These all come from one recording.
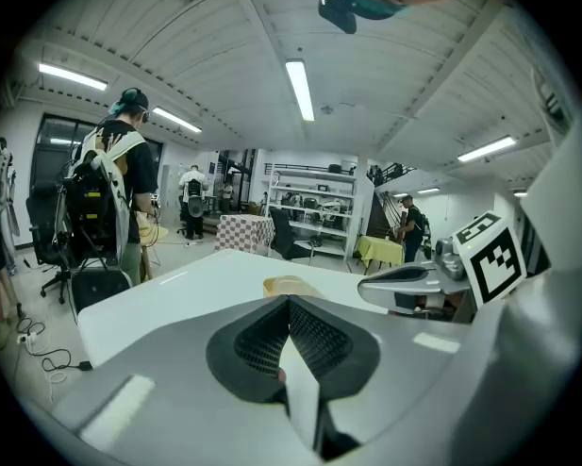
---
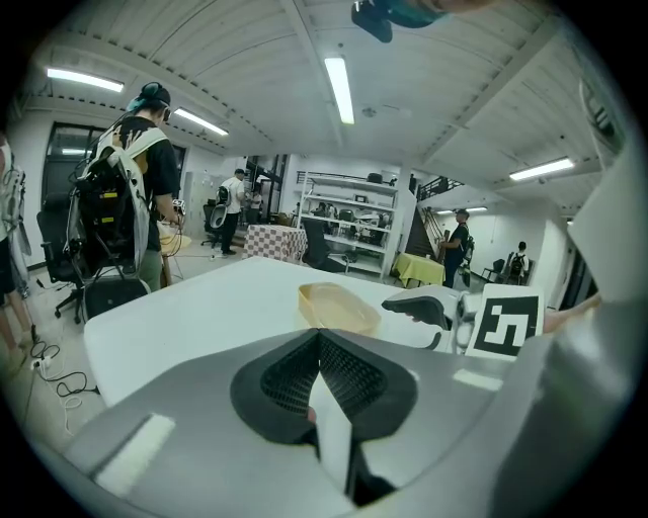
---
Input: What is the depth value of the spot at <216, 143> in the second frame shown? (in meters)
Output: 3.09
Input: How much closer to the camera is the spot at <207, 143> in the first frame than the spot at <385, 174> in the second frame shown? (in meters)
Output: 0.61
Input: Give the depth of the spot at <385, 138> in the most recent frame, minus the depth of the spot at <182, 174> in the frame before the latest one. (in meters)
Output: -0.74
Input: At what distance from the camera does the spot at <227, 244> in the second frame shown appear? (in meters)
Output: 2.76
